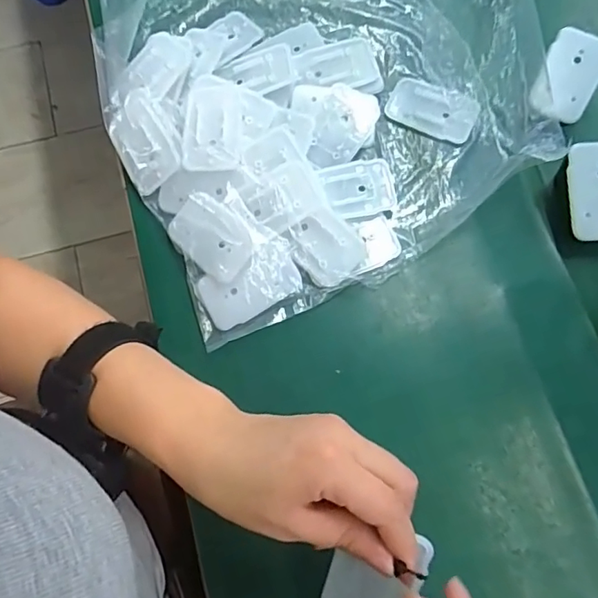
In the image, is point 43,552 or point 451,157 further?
point 451,157

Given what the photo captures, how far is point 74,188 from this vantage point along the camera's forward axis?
118.5 centimetres

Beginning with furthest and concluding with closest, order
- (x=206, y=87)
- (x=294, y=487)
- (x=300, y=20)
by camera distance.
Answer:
(x=300, y=20) > (x=206, y=87) > (x=294, y=487)

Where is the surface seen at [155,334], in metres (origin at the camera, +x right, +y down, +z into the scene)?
(-0.093, 0.023, 0.342)

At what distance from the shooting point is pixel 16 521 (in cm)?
20.2

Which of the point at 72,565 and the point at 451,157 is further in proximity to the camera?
the point at 451,157

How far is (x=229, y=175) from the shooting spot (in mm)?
389

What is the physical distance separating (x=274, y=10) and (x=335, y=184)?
7.00 inches

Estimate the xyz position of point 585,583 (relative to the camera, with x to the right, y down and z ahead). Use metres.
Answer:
(0.173, 0.172, 0.320)

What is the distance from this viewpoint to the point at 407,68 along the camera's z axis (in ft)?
1.410

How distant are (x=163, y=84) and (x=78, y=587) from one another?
34.8 cm

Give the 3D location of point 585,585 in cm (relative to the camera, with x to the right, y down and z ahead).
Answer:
(17.2, 17.2, 32.0)

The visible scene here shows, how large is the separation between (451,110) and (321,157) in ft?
0.363

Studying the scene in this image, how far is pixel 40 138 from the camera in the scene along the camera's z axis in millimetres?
1213

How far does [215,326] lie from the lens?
376 millimetres

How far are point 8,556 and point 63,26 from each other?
1.385 metres

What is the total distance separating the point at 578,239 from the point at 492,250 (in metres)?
0.058

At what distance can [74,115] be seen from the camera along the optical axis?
48.01 inches

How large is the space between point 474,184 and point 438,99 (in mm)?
77

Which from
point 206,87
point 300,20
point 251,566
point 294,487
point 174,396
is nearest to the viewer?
point 294,487

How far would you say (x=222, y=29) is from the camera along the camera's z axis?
0.443 metres

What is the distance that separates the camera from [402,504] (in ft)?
0.833

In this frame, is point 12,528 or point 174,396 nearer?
point 12,528
